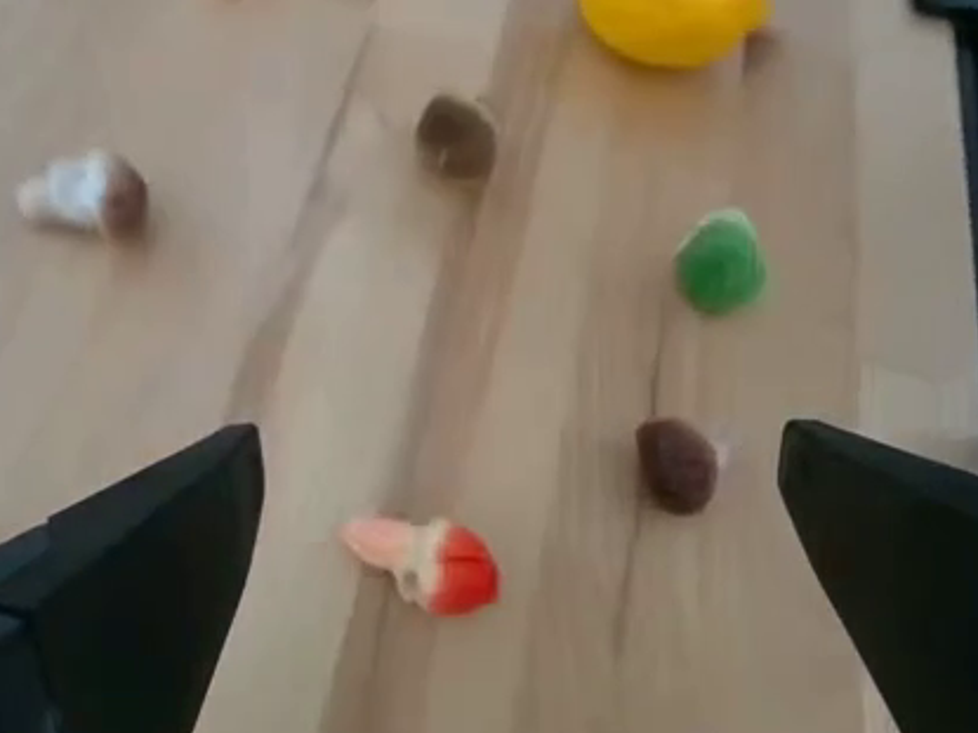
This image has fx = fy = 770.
Question: From the viewpoint of someone looking back toward the camera, is the tiny red-capped mushroom located at <437, 559> left of the brown-capped toy mushroom located at <88, 196>?
Answer: Yes.

Question: From the camera's view, which of left or right makes the statement 'the tiny red-capped mushroom located at <437, 559> lies to the ___ of the brown-capped toy mushroom located at <88, 196>' untrue?
Answer: Left.

Question: Suppose the gripper picks items starting from the bottom of the frame and working up. Which of the tiny red-capped mushroom located at <437, 559> or the brown-capped toy mushroom located at <88, 196> does it pick first?
Answer: The tiny red-capped mushroom.

